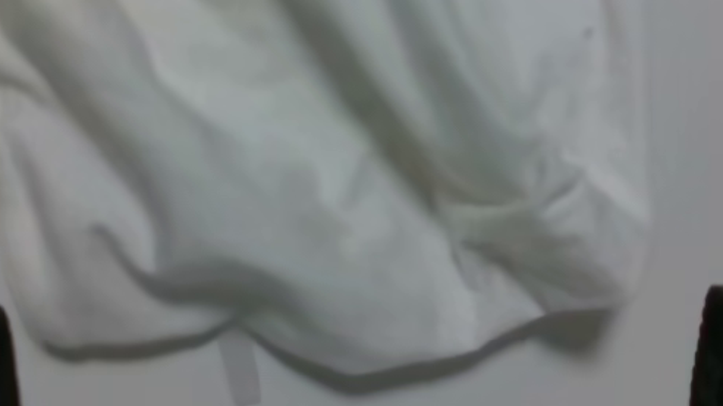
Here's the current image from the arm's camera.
Is the gripper's aim off the wrinkled white cotton T-shirt located at (285, 44) by no more than 4.3 cm? Return JSON. -> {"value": true}
